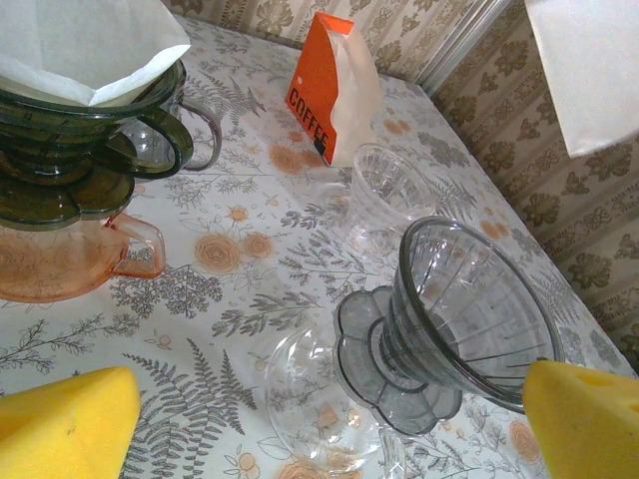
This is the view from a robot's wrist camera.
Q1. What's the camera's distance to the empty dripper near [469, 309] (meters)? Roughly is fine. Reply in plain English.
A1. The empty dripper near [469, 309] sits about 0.24 m away.

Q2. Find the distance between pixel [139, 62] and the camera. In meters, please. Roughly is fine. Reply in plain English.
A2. Estimated at 0.18 m.

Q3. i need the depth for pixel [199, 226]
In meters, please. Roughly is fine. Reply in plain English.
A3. 0.35 m from the camera.

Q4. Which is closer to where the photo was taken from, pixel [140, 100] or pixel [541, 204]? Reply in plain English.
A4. Pixel [140, 100].

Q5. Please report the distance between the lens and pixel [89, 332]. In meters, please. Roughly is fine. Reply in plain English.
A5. Looks like 0.25 m.

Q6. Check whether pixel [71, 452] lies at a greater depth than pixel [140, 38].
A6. No

